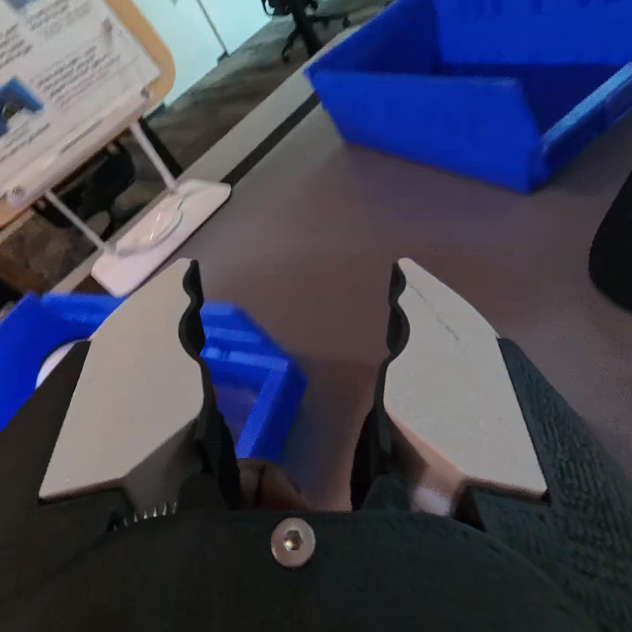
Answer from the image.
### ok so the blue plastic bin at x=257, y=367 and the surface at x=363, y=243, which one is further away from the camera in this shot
The surface at x=363, y=243

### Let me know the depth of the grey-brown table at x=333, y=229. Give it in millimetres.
About 383 mm

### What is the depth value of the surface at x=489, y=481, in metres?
About 0.064 m

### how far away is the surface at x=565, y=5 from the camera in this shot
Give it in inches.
About 13.8 in

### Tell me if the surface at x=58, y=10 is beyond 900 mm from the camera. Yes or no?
No

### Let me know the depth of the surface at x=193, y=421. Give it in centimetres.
About 7.0 cm

